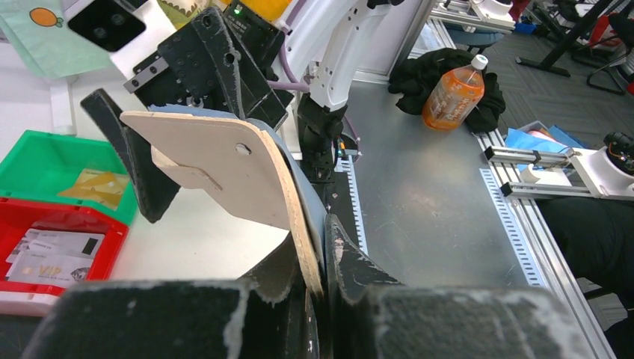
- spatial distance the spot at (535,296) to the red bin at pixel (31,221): 0.634 meters
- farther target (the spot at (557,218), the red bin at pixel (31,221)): the spot at (557,218)
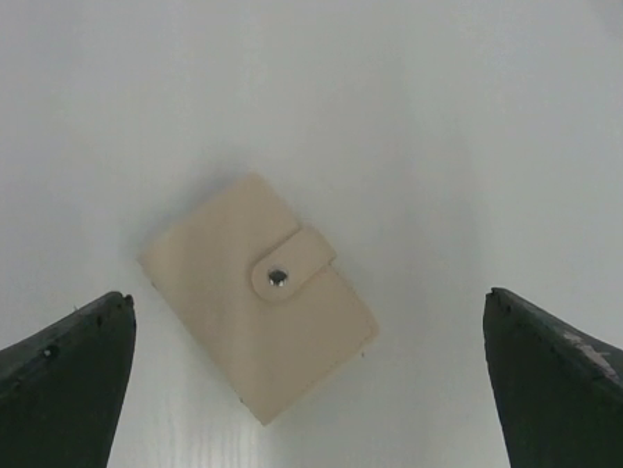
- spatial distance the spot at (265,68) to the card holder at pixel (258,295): 0.135 meters
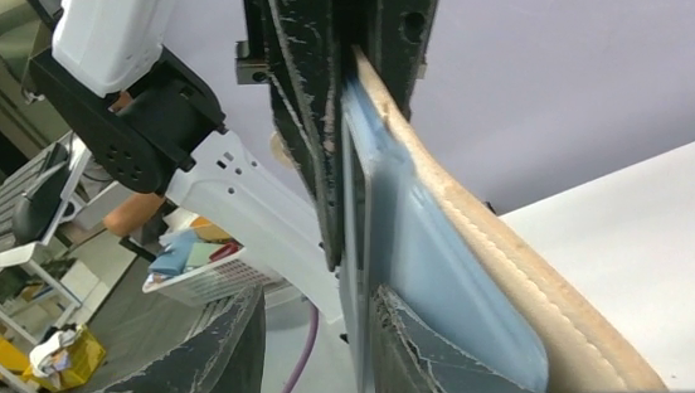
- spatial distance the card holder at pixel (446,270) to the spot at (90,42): 0.335 meters
